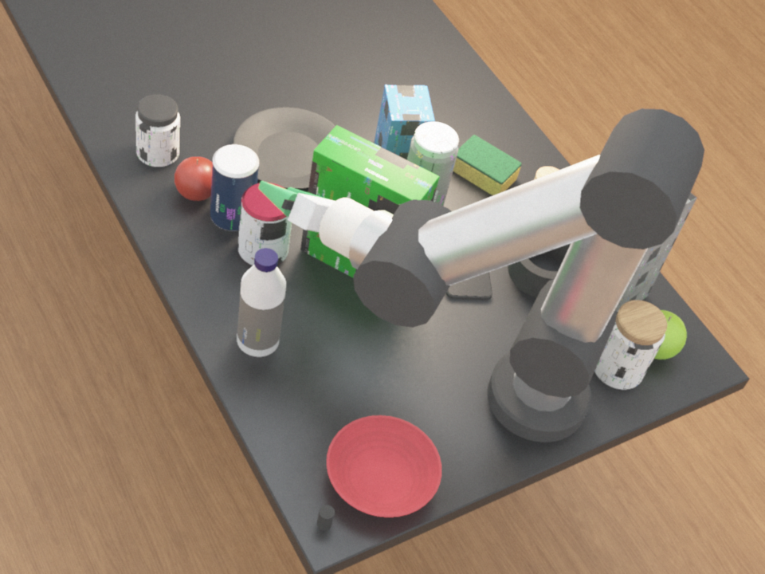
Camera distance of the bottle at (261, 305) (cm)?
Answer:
155 centimeters
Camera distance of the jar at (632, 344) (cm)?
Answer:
161 centimeters
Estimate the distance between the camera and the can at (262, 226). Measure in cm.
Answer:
166 centimeters
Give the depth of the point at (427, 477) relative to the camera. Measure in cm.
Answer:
153 centimeters
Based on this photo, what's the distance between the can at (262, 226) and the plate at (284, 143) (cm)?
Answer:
28 centimeters
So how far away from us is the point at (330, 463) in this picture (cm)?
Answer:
151 centimeters
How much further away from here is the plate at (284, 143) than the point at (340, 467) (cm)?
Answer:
37 centimeters
